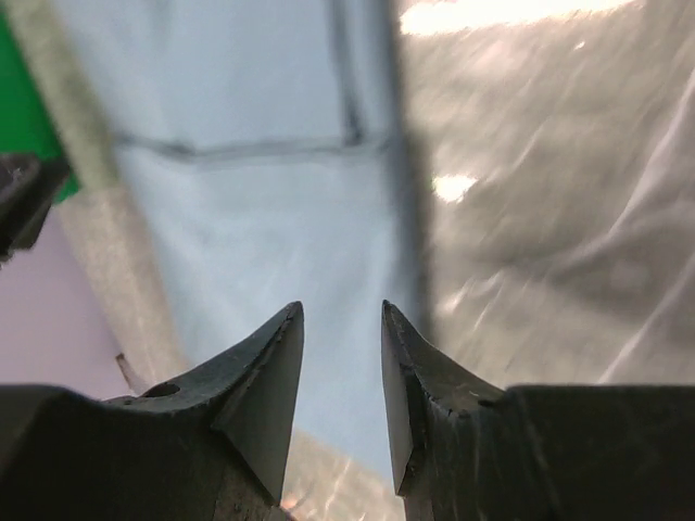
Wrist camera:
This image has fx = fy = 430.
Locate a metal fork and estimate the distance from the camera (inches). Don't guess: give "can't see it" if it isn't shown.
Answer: can't see it
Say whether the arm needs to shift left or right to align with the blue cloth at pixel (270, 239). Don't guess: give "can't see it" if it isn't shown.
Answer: left
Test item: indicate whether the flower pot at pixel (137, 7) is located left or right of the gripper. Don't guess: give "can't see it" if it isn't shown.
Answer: can't see it
